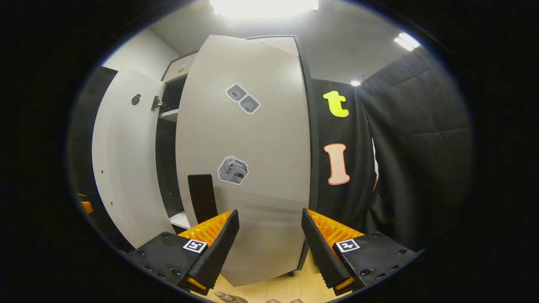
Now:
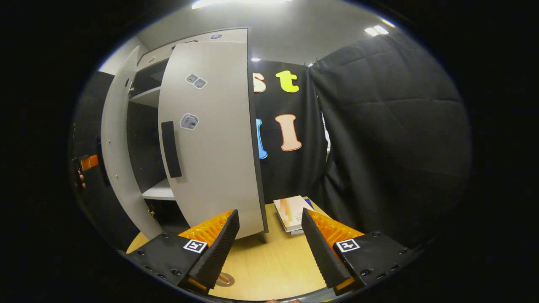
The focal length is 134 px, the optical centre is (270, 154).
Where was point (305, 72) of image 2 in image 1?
[353, 93]
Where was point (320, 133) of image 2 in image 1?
[370, 166]
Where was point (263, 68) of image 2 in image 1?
[310, 87]
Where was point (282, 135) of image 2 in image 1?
[330, 167]
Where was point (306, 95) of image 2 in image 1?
[356, 121]
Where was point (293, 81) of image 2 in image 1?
[342, 103]
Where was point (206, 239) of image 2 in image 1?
on the gripper
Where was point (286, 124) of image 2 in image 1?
[335, 155]
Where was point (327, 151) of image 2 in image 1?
[374, 185]
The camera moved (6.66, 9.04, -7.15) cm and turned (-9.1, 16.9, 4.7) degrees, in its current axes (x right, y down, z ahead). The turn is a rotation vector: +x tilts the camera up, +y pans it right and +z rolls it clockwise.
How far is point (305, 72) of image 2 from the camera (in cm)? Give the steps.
In image 1: (353, 93)
Lens distortion: too large to triangulate
Estimated depth ≈ 106.2 cm
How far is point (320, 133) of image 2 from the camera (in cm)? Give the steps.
In image 1: (370, 166)
Lens distortion: too large to triangulate
Estimated depth ≈ 107.7 cm
